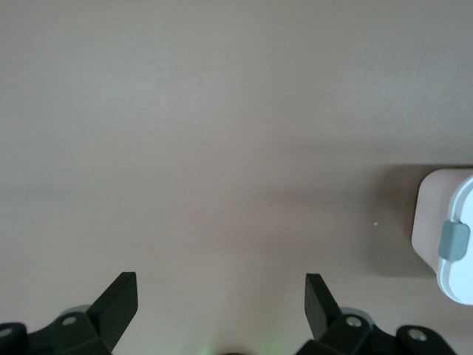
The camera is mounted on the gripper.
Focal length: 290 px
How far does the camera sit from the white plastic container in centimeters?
46.6 centimeters
